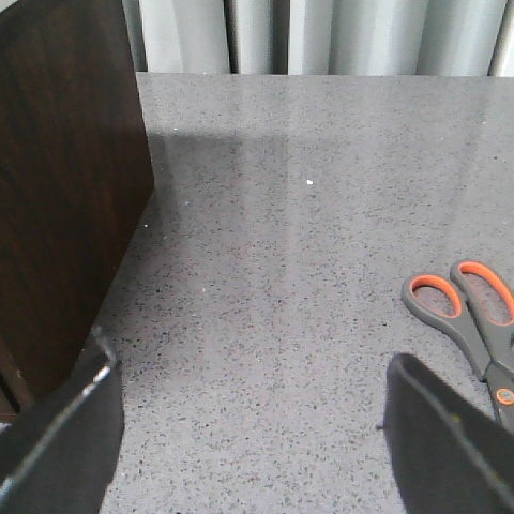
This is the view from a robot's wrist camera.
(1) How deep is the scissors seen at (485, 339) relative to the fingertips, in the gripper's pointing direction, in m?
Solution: 0.204 meters
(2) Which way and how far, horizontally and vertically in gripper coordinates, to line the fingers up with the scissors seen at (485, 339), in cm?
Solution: right: 15.2 centimeters, down: 11.0 centimeters
